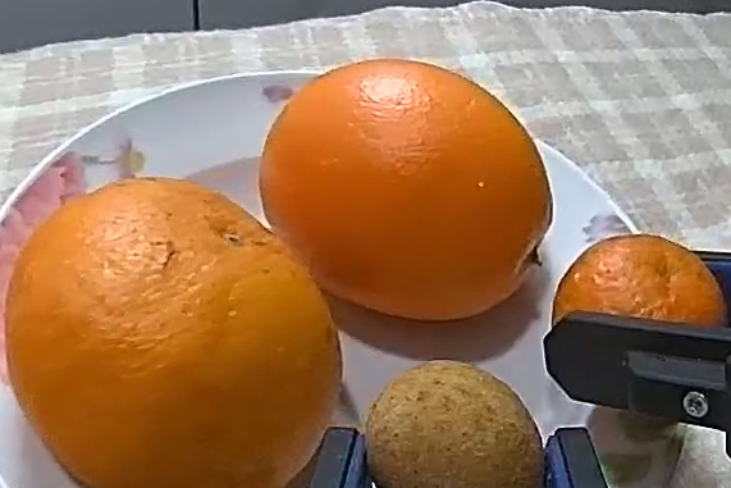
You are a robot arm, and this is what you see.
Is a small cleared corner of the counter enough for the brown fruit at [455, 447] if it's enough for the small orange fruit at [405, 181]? Yes.
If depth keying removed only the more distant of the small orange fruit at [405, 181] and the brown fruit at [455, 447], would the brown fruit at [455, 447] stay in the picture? Yes.
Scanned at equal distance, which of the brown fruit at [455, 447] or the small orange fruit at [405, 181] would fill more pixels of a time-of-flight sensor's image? The small orange fruit.
